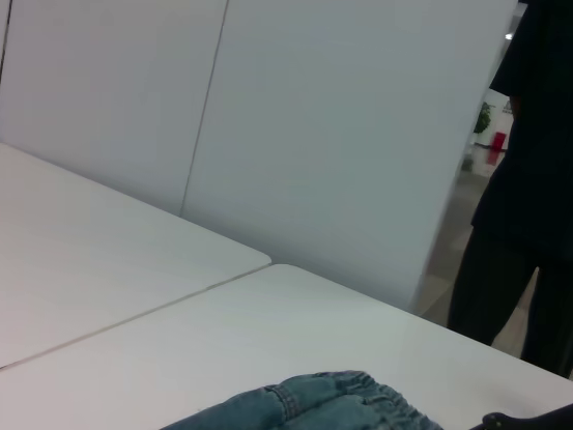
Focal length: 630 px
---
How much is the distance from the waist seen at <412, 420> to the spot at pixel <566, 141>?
1040 mm.
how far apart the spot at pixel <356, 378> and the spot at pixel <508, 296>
1124 mm.
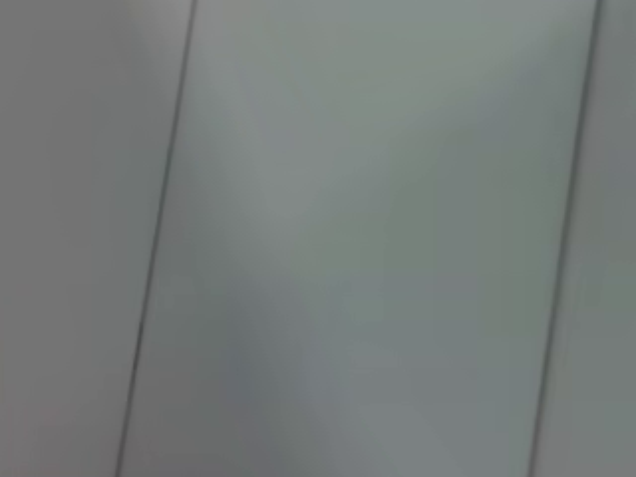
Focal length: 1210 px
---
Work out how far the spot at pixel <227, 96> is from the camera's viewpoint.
1082 mm.
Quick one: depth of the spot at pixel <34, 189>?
1037 mm.
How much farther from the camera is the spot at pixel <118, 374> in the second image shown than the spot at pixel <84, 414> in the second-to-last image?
600 mm.
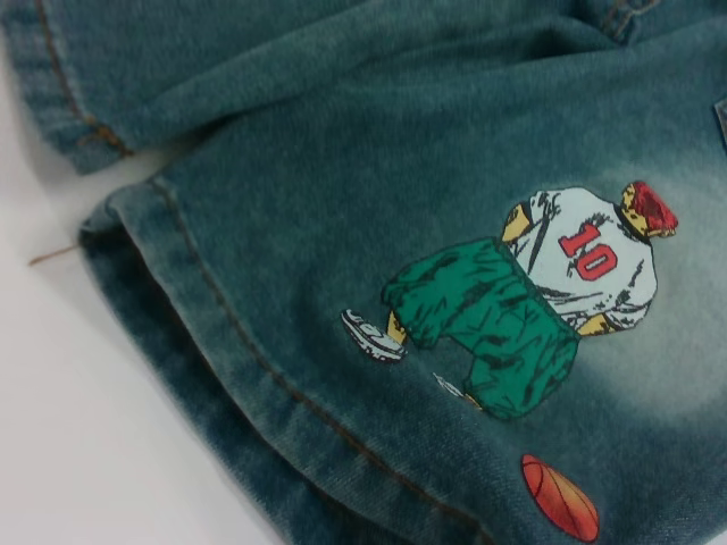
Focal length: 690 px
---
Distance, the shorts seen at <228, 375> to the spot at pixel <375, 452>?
47 mm.
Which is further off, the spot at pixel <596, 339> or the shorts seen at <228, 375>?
The spot at pixel <596, 339>.
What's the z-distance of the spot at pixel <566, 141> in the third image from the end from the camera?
1327 mm.
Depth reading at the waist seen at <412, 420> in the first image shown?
461 mm.
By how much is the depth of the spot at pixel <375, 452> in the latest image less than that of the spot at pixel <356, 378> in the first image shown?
299 mm.
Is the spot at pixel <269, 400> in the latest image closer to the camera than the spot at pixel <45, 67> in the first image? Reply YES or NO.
YES.
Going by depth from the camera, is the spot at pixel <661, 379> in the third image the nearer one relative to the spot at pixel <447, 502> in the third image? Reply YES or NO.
NO.
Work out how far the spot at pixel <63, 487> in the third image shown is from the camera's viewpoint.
175 mm.
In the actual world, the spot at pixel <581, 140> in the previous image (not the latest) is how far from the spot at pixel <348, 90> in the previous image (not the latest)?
242 mm.
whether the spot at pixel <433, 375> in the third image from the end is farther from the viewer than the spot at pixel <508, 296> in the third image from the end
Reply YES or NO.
NO.
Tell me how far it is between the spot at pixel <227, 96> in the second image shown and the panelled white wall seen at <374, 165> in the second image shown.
151 mm.
